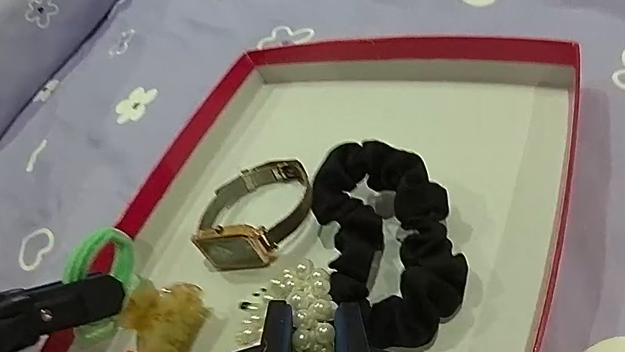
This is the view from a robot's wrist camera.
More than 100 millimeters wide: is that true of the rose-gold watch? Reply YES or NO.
NO
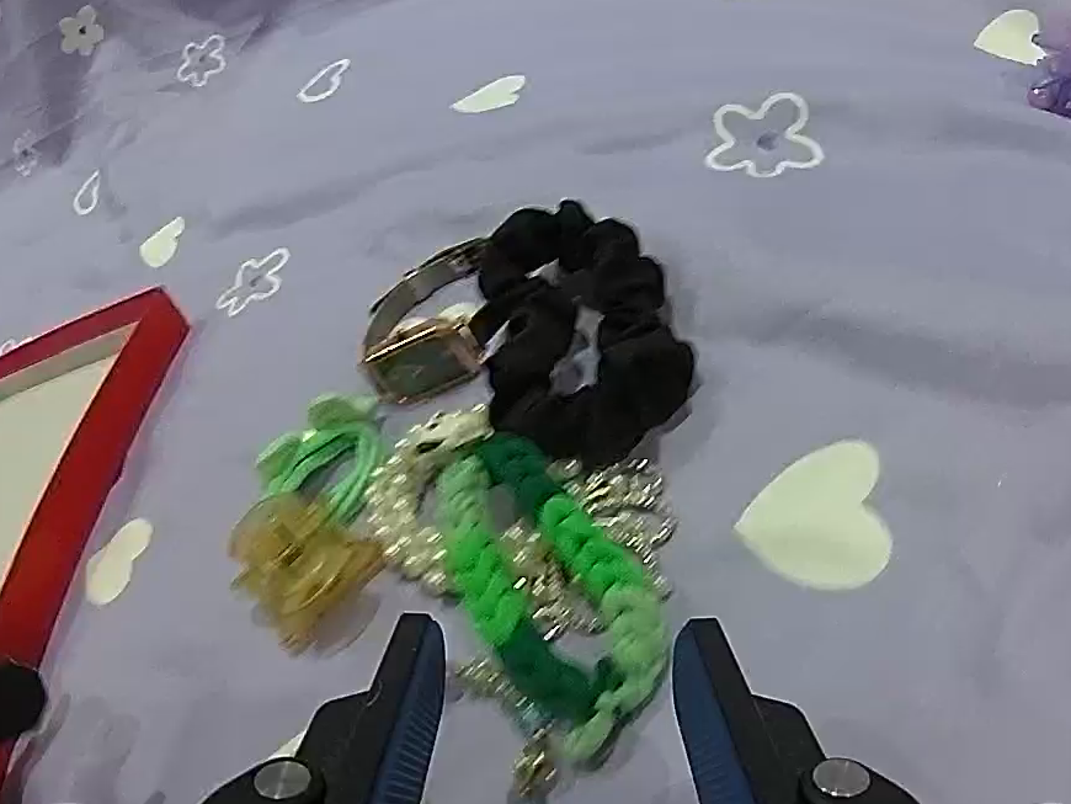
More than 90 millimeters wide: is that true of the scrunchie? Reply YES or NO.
NO
